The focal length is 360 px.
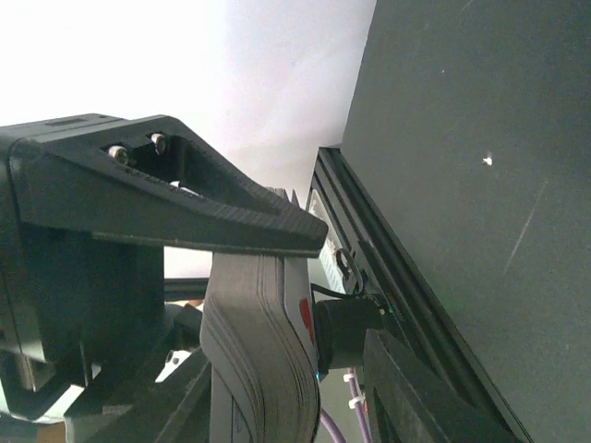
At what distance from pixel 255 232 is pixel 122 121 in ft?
0.21

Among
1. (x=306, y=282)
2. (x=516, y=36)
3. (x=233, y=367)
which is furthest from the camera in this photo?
(x=516, y=36)

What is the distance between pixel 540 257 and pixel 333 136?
401 millimetres

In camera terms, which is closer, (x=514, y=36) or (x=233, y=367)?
(x=233, y=367)

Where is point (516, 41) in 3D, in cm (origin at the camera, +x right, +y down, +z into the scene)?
(13.3, -10.8, 21.2)

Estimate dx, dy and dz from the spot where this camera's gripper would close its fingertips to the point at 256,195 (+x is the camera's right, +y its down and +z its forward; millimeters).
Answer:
(-14, -42, 22)

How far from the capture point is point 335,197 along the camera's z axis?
0.49 meters

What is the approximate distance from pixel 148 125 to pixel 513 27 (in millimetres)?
220

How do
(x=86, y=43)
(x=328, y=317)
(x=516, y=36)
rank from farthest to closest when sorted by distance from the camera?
1. (x=86, y=43)
2. (x=328, y=317)
3. (x=516, y=36)

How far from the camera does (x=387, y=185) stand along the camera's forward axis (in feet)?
1.19

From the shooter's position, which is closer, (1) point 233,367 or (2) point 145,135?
(1) point 233,367

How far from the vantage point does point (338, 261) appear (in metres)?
0.45

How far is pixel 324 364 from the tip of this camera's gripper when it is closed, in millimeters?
234

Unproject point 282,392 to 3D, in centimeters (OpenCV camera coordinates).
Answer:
(-0.2, 4.2, 8.8)

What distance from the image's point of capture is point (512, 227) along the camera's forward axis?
21.3 cm

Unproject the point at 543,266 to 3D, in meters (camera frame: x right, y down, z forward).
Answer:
(0.136, 0.024, 0.193)

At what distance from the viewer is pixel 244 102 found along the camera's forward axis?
504 millimetres

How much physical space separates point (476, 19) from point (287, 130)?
0.33 metres

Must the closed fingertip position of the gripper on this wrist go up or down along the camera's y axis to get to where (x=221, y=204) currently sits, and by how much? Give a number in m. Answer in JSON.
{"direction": "up", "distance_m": 0.038}

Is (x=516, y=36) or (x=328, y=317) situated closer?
(x=516, y=36)

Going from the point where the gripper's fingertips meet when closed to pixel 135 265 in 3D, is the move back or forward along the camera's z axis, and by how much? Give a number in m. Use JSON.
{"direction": "forward", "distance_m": 0.048}

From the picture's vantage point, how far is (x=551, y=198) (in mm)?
189

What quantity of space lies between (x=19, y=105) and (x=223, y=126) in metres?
0.26

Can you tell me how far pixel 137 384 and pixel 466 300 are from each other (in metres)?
0.21

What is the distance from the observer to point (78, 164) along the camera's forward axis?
0.09 meters

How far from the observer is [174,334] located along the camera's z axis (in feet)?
0.53

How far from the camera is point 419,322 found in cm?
29.5
